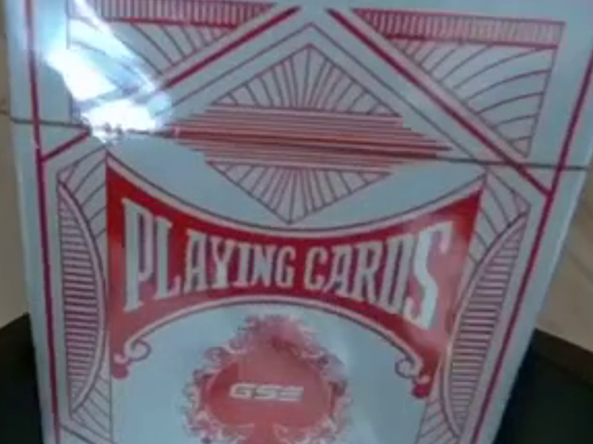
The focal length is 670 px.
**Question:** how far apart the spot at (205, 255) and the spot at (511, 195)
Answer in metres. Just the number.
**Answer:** 0.035

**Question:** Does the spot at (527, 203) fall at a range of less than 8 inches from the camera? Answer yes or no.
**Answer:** Yes.

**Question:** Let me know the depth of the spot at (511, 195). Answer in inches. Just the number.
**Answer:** 3.1

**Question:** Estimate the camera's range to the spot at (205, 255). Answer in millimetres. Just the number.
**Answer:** 79

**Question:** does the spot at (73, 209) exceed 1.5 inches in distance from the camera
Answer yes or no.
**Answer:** Yes.

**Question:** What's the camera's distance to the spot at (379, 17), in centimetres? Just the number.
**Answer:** 6.9

